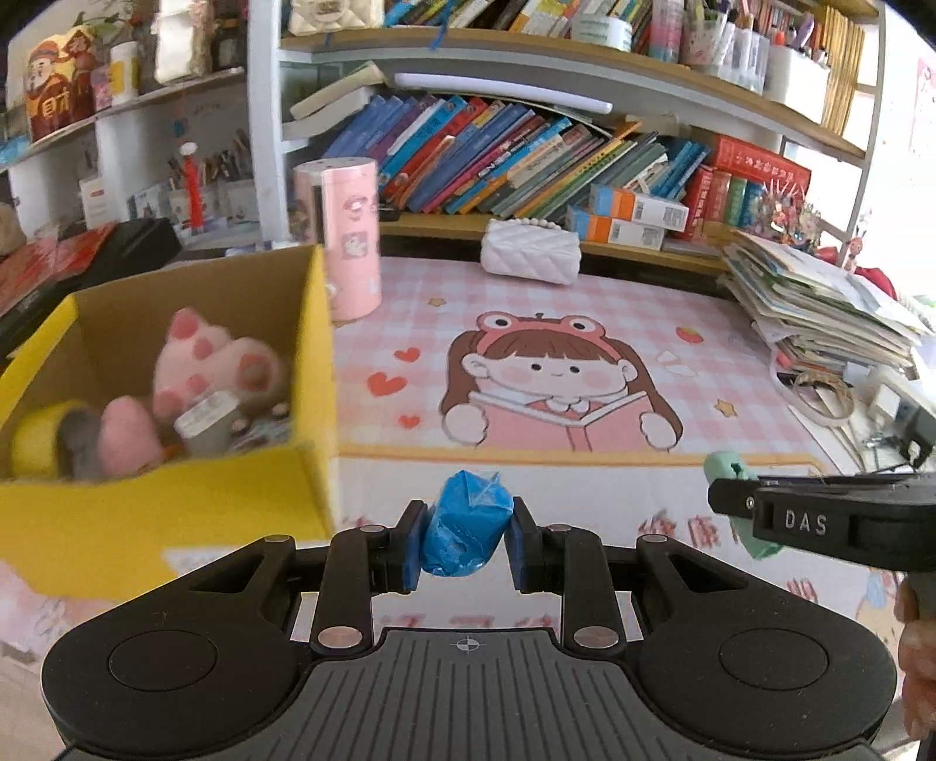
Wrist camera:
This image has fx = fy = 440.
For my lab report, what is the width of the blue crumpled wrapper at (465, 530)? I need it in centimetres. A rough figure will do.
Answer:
2 centimetres
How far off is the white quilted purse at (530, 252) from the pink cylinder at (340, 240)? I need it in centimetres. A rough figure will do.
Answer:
24 centimetres
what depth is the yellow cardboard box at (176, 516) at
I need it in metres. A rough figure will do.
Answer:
0.15 metres
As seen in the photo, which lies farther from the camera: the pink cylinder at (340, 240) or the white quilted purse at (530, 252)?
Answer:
the white quilted purse
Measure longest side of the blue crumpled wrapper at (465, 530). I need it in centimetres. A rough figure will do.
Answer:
3 centimetres
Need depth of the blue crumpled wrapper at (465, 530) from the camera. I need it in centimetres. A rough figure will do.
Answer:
12 centimetres
